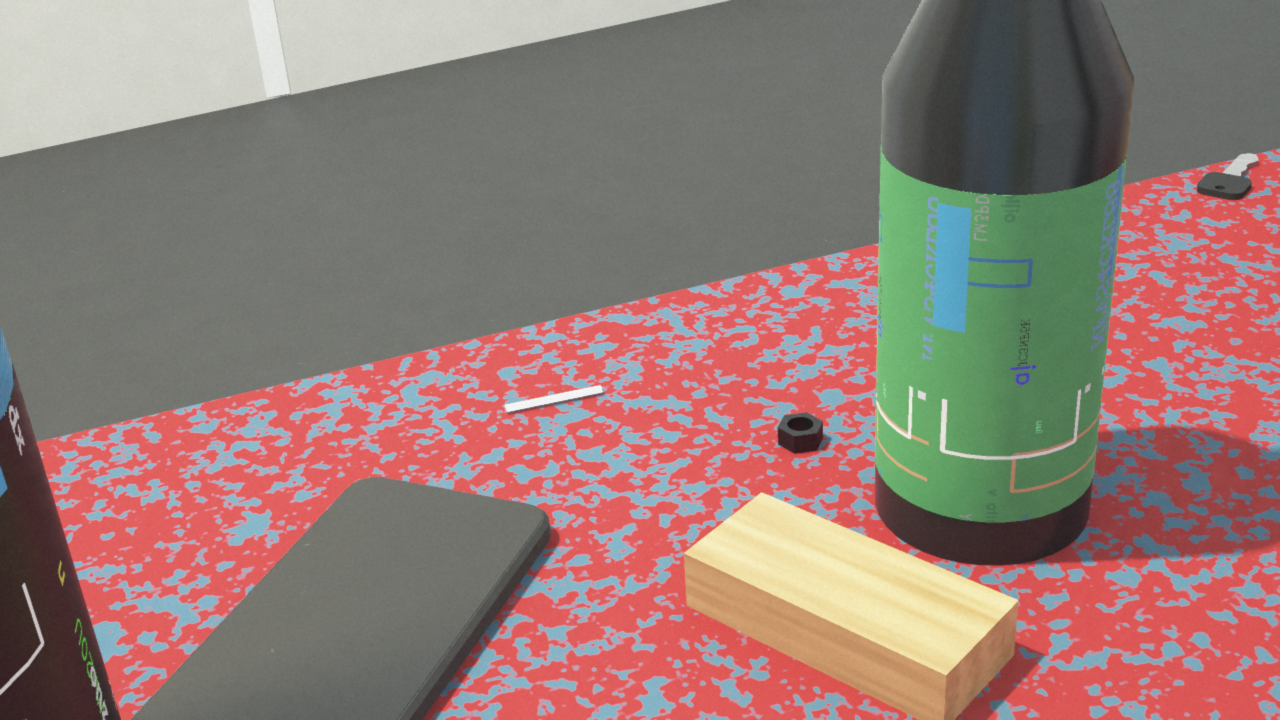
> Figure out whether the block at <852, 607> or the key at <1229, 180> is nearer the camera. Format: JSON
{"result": "block"}
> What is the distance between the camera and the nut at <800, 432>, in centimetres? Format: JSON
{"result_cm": 48.6}
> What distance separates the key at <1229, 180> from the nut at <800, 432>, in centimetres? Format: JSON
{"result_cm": 26.3}
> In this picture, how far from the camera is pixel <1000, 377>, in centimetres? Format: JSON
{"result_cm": 40.3}
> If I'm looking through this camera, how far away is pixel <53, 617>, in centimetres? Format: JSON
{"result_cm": 24.6}
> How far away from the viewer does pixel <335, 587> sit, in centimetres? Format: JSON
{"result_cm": 43.0}
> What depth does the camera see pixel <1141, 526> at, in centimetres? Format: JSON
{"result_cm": 44.5}
